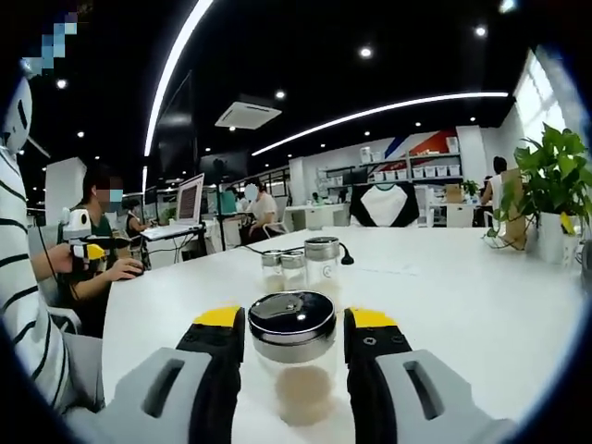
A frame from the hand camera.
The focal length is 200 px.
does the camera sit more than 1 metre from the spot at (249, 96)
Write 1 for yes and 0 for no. 1
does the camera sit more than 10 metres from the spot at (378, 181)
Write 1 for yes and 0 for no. 0
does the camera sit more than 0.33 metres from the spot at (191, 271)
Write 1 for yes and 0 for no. 1
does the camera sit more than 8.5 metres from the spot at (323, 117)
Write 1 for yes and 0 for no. 0
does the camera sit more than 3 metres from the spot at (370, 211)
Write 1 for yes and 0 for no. 0
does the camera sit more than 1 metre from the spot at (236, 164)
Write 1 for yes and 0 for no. 1
